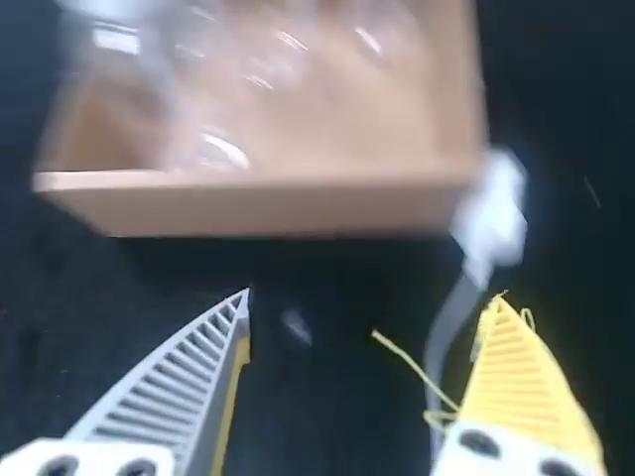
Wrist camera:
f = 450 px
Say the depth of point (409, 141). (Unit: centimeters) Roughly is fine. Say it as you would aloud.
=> twenty-four centimetres
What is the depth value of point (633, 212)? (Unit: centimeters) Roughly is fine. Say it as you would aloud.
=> twenty-one centimetres
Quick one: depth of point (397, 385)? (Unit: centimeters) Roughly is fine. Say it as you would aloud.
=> nineteen centimetres
